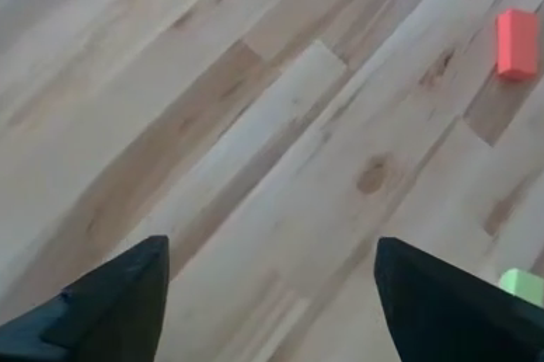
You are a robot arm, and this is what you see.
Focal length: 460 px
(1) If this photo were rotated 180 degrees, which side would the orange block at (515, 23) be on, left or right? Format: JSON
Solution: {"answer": "left"}
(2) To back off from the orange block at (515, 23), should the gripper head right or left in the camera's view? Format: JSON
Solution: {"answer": "left"}
